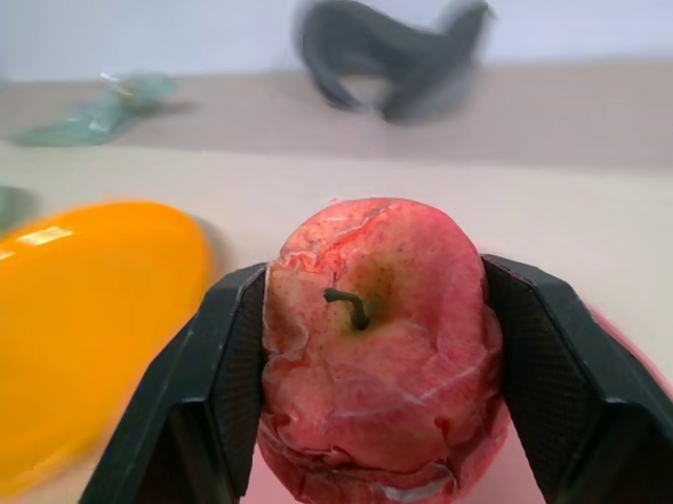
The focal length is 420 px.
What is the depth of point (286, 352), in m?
0.08
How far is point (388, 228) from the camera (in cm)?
9.3
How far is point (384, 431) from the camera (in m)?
0.07
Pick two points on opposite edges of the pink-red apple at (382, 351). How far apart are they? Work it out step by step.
Actual span ≈ 4.5 cm
Endpoints: (266, 351), (501, 351)
Apparent span = 501 - 266 = 235 px
